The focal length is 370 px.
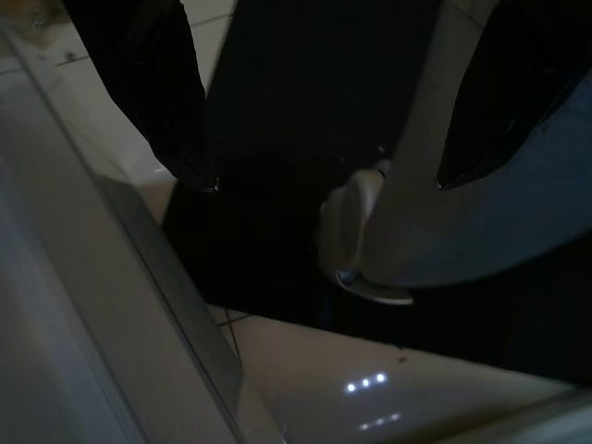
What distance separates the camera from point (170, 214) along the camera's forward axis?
649 millimetres

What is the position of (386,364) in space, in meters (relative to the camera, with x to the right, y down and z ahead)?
(0.138, 0.212, 0.584)

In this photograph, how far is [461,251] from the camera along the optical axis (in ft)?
0.51

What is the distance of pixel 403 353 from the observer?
58.7cm

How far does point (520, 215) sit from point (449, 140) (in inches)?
1.70

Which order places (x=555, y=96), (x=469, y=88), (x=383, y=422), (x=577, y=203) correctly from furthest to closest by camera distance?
1. (x=383, y=422)
2. (x=577, y=203)
3. (x=469, y=88)
4. (x=555, y=96)

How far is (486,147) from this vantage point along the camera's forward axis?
0.09m

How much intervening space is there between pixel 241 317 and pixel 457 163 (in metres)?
0.54

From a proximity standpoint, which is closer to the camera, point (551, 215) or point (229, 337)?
point (551, 215)

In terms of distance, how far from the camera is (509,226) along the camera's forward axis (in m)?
0.13

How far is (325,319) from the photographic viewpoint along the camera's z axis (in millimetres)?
598

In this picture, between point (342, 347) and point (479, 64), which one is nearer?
point (479, 64)

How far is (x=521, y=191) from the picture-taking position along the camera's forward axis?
114mm

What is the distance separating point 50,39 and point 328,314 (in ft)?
2.71

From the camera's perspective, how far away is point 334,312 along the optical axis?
60.0 centimetres

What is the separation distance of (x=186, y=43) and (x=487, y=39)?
0.07m

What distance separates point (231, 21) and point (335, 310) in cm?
61.4

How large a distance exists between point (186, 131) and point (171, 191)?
0.61 m

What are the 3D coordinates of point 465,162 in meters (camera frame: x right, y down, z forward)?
(0.044, -0.018, 0.096)

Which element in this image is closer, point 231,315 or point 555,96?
point 555,96

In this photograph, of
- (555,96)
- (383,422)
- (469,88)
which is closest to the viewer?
(555,96)

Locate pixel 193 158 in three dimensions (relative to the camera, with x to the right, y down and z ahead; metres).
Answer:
(-0.027, -0.018, 0.094)

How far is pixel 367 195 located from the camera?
25.0 cm
